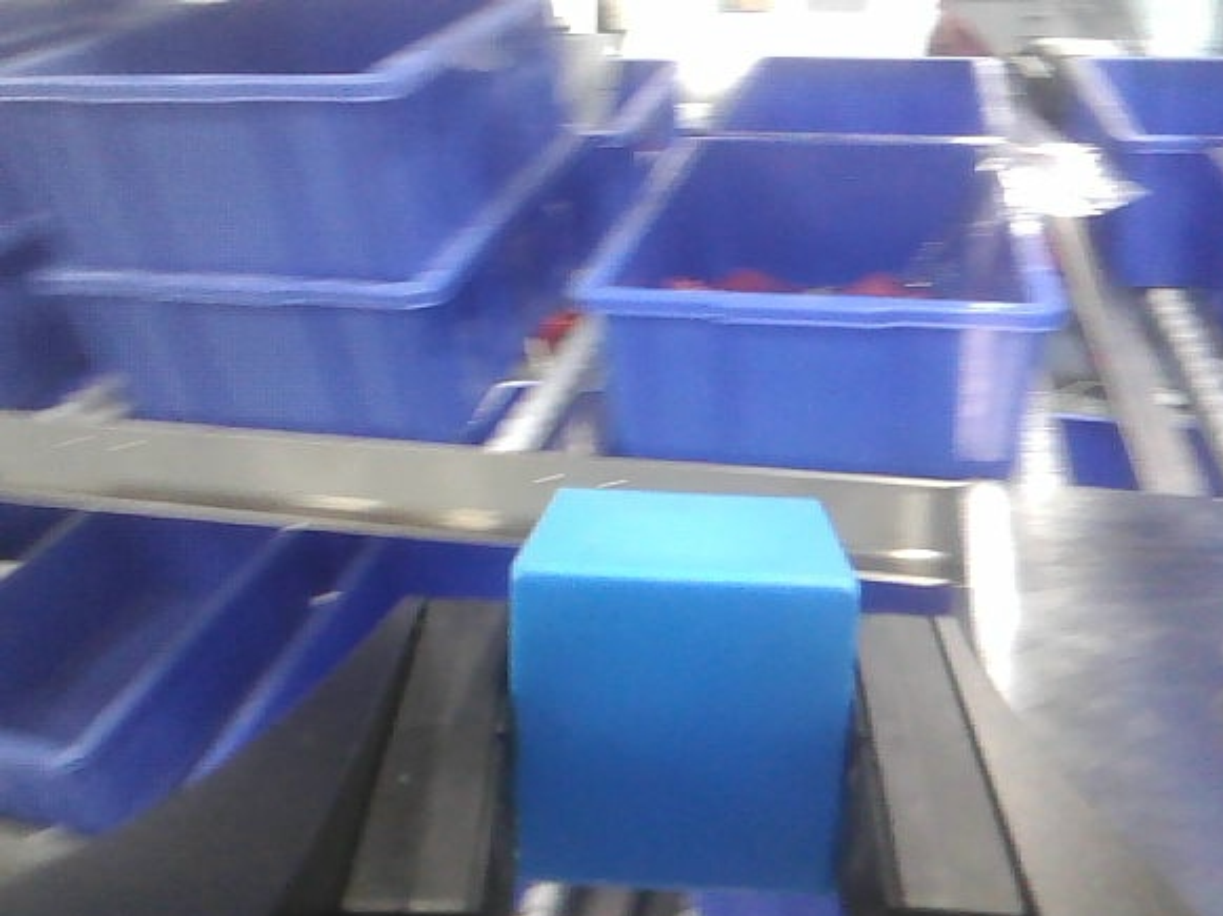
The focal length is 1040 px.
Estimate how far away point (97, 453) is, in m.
0.864
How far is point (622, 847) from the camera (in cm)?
11.5
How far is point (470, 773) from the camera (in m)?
0.092
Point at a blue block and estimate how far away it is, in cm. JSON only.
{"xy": [685, 622], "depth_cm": 10.2}
